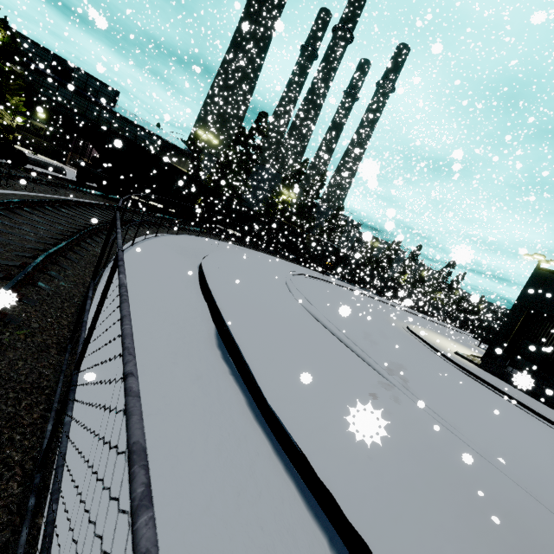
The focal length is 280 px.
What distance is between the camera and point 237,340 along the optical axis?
6312 mm

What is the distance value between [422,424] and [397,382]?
2232 millimetres

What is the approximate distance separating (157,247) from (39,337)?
9.23 meters

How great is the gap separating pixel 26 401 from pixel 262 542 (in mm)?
2760

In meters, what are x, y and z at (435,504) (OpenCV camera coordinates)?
(2.28, 3.26, 3.98)

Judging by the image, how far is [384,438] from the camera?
5082 mm

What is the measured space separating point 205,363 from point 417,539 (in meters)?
3.86

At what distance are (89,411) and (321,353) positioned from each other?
5.93 meters

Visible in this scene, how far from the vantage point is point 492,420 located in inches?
397

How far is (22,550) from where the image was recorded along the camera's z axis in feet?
6.12

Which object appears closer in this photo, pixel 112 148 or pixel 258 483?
pixel 258 483

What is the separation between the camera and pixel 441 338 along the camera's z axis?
2866cm

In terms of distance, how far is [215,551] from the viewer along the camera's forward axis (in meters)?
2.39

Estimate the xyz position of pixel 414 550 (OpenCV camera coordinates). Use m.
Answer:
(1.54, 3.07, 3.11)

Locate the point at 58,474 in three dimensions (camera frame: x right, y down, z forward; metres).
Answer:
(-1.15, 1.04, 1.46)

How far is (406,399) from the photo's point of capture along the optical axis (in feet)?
24.5

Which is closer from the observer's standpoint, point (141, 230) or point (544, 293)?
point (141, 230)

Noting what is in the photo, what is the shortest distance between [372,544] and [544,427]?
15.3 meters

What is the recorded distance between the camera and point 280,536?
2760 mm

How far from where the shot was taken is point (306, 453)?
3807 mm

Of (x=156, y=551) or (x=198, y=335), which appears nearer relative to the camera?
(x=156, y=551)

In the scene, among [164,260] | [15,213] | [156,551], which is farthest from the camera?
[164,260]

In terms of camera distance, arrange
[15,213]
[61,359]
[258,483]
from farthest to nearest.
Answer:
[15,213], [61,359], [258,483]
